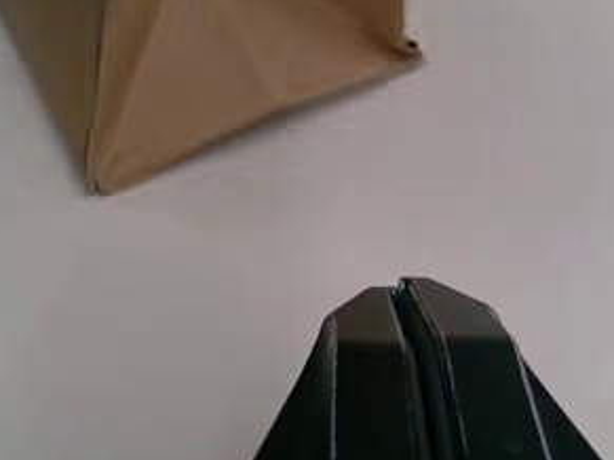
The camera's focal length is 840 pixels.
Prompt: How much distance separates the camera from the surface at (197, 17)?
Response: 183 millimetres

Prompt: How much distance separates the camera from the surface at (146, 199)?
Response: 190 millimetres

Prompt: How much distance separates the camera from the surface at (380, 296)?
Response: 87 millimetres

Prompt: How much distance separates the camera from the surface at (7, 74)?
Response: 215 millimetres

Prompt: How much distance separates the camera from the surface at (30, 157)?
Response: 197 millimetres

